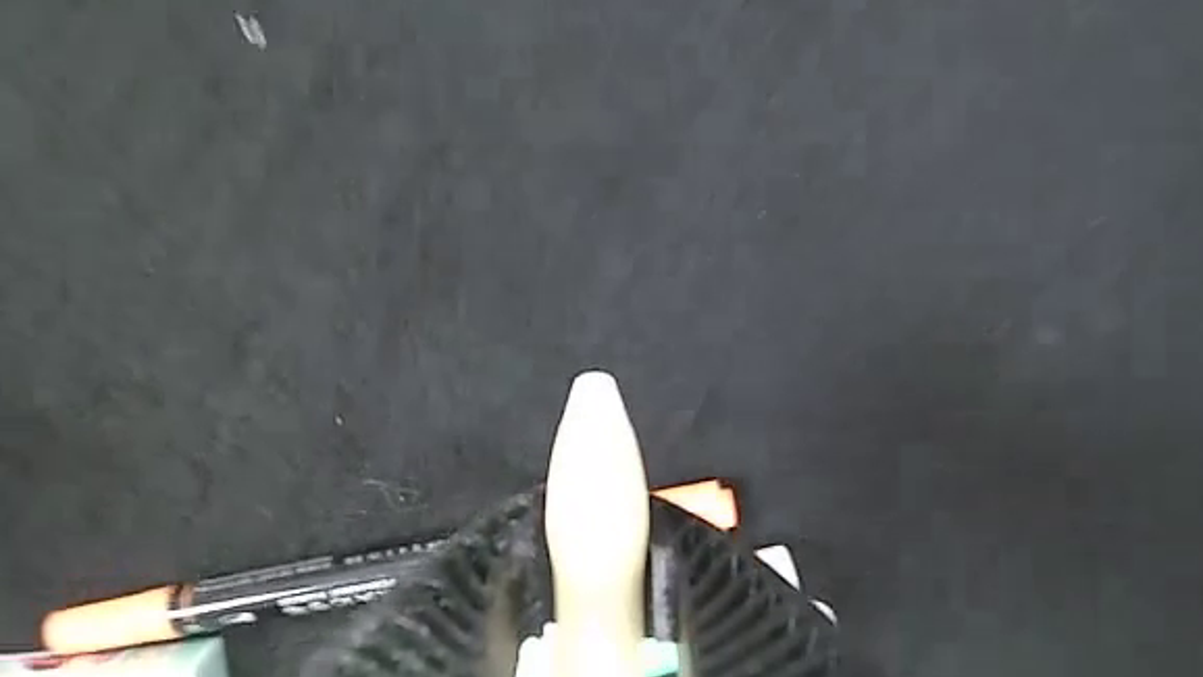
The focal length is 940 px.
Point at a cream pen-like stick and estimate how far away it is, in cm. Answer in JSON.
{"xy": [594, 482], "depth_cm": 12.4}
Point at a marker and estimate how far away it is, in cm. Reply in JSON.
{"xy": [354, 578], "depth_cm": 18.6}
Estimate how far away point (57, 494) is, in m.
0.192
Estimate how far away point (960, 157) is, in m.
0.179
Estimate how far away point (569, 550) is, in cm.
12.4
